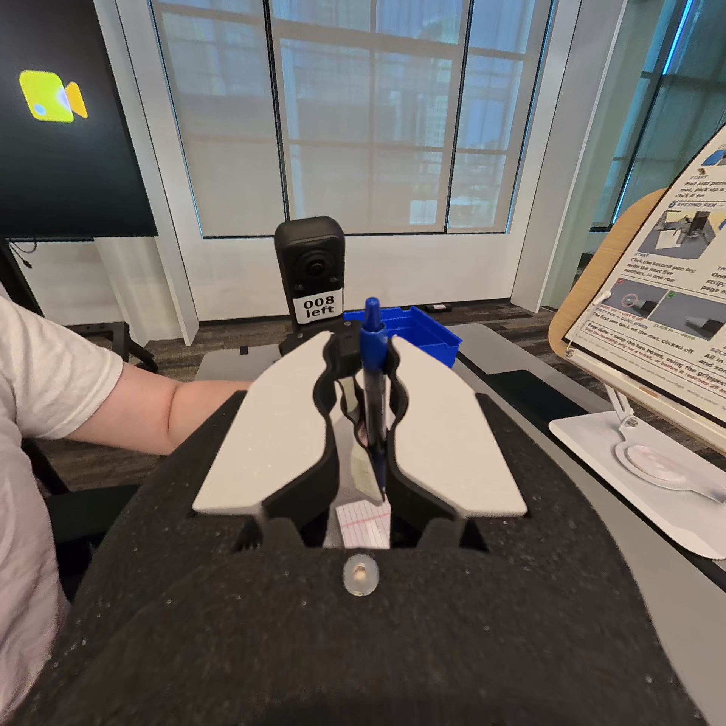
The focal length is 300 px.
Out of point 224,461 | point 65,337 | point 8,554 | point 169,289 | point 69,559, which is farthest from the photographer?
point 169,289

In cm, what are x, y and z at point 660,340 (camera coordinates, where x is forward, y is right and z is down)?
(34.3, 33.4, -2.5)

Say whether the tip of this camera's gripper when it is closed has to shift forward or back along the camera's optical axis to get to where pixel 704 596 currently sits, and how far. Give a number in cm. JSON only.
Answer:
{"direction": "forward", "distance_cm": 14.3}

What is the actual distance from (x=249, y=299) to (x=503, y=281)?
8.841 feet

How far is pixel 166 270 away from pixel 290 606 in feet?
8.561

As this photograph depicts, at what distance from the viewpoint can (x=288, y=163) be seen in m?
2.430

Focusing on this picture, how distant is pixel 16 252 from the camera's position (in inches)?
83.32

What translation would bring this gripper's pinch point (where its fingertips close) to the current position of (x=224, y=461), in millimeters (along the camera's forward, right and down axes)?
(-72, -32, 33)

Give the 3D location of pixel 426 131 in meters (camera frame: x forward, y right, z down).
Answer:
(2.591, 0.539, -1.973)

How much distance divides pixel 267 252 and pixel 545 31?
114.68 inches

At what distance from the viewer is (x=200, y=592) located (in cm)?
4.6

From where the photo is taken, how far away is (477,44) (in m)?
2.413

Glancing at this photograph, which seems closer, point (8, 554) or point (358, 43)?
point (8, 554)

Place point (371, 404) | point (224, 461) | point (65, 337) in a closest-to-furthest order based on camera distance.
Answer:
point (224, 461)
point (371, 404)
point (65, 337)

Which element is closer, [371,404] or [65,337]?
[371,404]

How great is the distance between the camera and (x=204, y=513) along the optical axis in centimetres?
6.1

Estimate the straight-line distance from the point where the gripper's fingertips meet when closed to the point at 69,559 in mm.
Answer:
621

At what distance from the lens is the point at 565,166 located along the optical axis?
2705 millimetres

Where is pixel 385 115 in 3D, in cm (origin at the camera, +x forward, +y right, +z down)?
(246.4, 18.2, -199.9)

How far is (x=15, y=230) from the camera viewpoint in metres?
1.193

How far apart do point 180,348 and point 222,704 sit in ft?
9.000

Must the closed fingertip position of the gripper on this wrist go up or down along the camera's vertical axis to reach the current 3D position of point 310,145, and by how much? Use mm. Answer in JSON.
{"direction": "up", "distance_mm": 1714}

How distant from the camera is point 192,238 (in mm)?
2433

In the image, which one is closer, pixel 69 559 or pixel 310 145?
pixel 69 559

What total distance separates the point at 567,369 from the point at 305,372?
249.7cm

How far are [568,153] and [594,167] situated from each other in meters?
0.323

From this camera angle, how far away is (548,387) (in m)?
0.602
